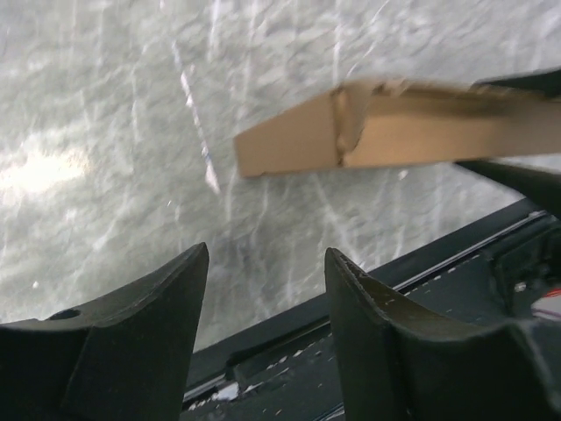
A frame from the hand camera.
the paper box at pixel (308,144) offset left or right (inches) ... right 0.7
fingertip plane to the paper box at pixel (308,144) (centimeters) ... 4.2
